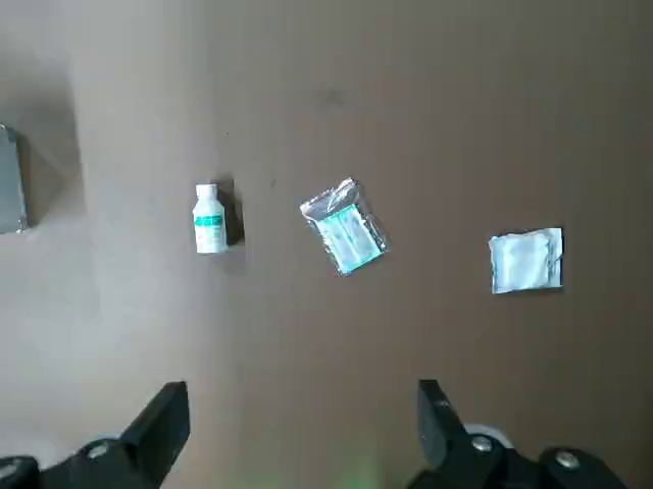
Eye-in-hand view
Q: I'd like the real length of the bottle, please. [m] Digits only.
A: 0.099
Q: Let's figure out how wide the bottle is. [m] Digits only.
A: 0.043
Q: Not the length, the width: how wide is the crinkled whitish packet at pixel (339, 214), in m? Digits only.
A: 0.085
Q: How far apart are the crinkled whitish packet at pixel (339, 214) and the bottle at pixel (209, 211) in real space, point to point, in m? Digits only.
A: 0.189
